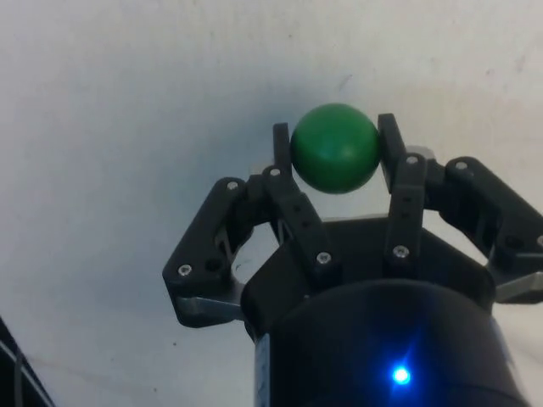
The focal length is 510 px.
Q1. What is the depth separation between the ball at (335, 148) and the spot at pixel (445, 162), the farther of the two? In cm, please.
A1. 13.3 centimetres

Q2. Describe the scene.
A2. A black robotic gripper with two jointed fingers is holding a green ball. A blue light glows on the gripper's body, and the background is a pale, slightly marked surface. Part of a dark object shows at the lower left corner.

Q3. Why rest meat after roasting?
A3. To help it keep its juices.

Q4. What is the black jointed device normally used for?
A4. Gripping and holding objects.

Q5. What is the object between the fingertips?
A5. It is a smooth, round green ball.

